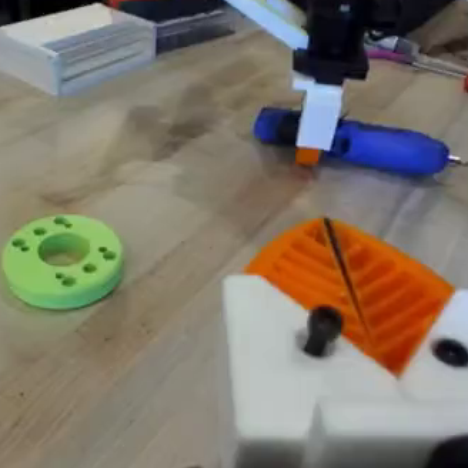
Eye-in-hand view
1. Range to the white box? I need it in centimeters.
Around 62.6 cm.
2. How long does the white box measure from end to end? I need it in centimeters.
Around 20.9 cm.
